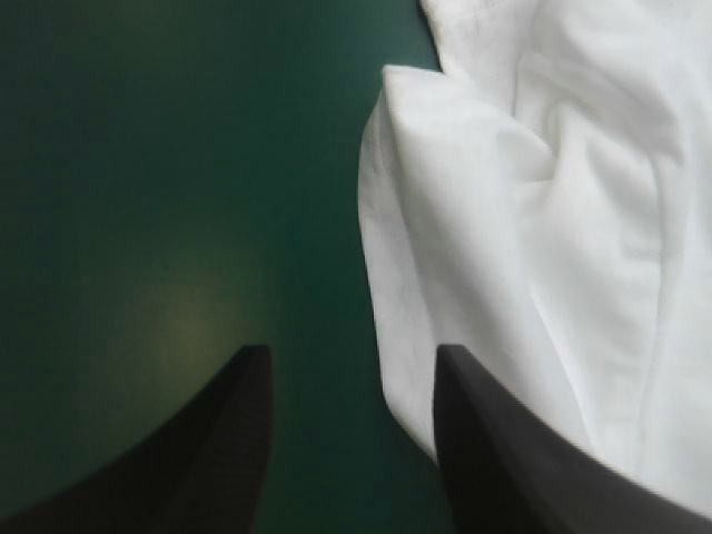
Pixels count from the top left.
camera to the spot at (604, 330) distance pls Answer: 19.7 centimetres
Need depth of the spot at (353, 215) from the camera. Answer: 21.9 centimetres
For the log: distance between the spot at (109, 193) and the spot at (315, 472)? Answer: 14.3 centimetres
